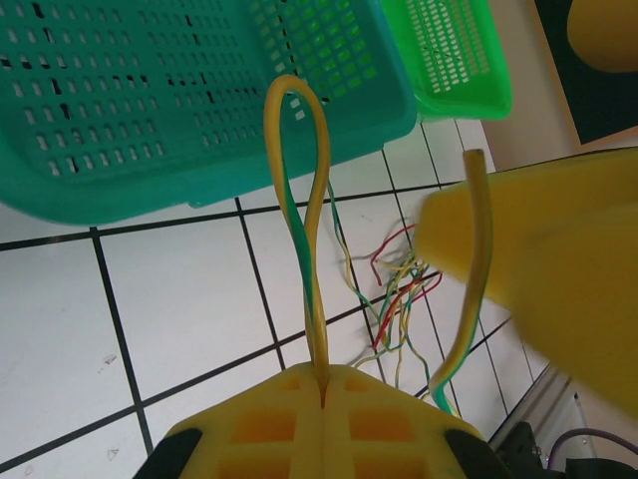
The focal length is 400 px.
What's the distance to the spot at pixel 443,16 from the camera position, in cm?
49.0 cm

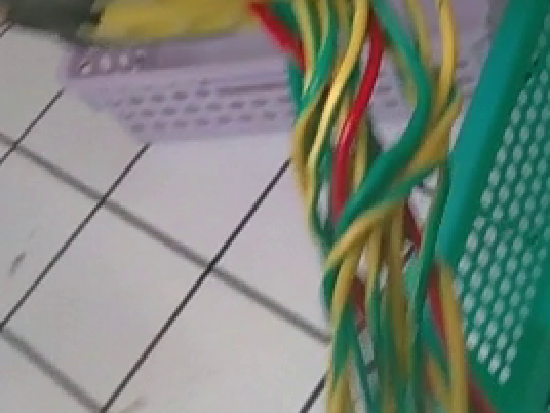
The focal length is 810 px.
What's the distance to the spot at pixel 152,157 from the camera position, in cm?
53.3 cm

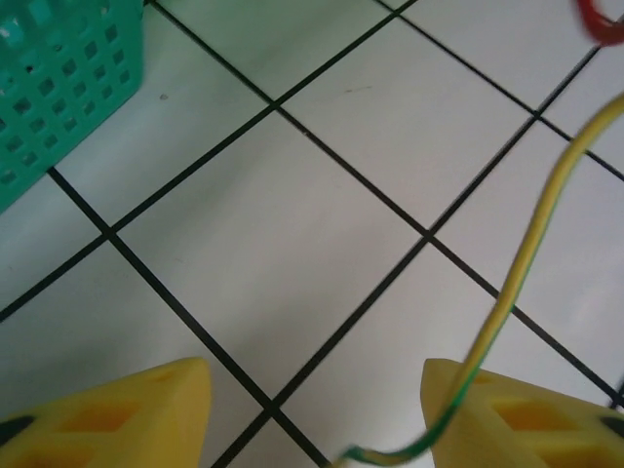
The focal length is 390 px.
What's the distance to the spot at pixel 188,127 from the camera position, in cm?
18.7 cm

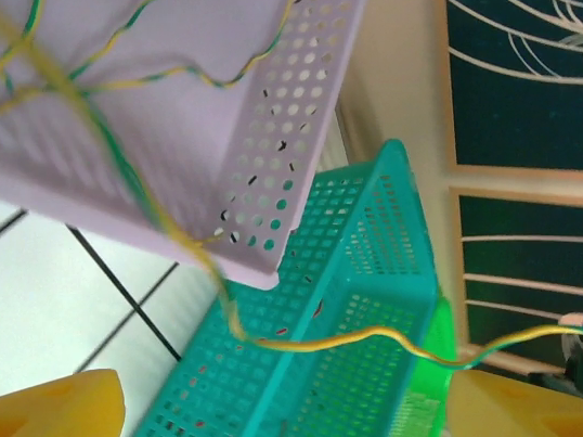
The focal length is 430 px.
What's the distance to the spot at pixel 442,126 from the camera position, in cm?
46.7 cm

